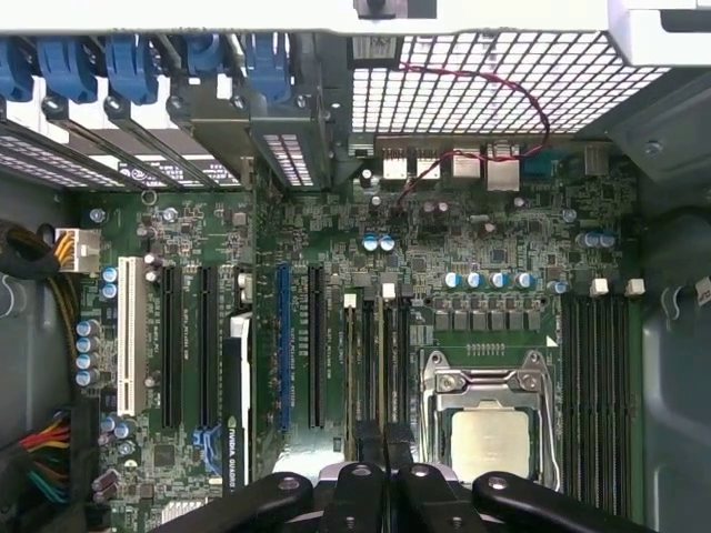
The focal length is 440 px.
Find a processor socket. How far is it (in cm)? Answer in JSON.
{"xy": [489, 428], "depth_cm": 24.2}
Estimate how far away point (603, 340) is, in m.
0.247
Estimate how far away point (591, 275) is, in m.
0.250
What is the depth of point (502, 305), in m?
0.251
